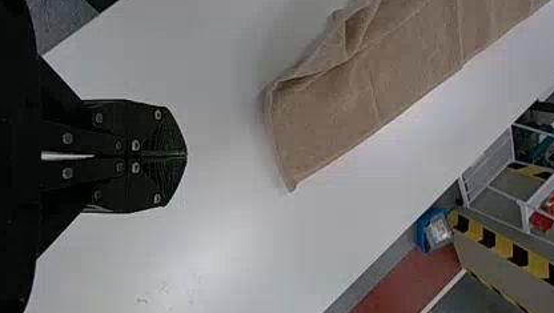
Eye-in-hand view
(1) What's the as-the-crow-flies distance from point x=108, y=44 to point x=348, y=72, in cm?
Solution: 29.5 centimeters
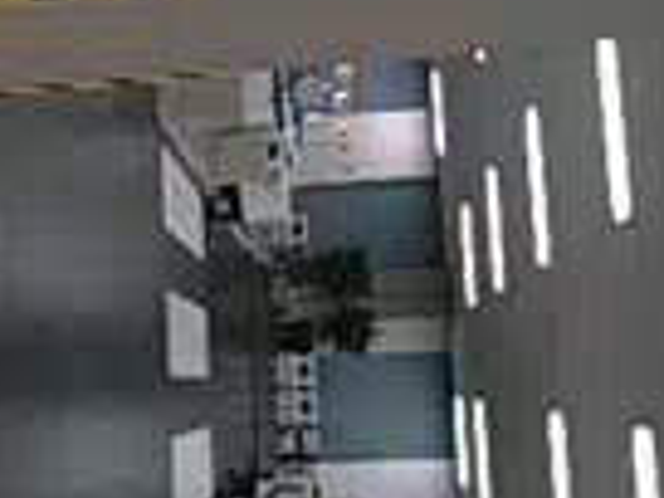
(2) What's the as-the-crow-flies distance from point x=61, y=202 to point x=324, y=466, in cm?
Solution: 613.9 centimeters
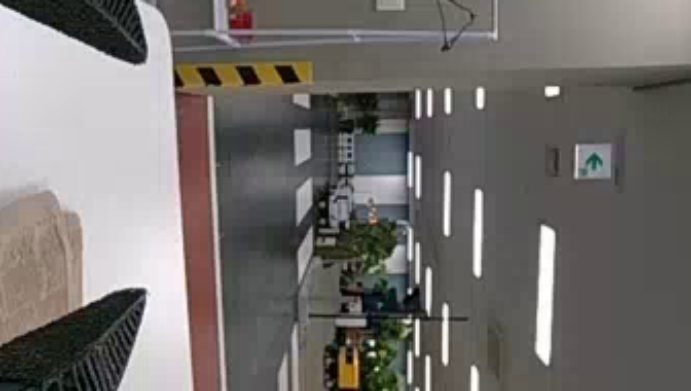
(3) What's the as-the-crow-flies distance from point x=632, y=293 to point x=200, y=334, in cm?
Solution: 275.7 centimeters
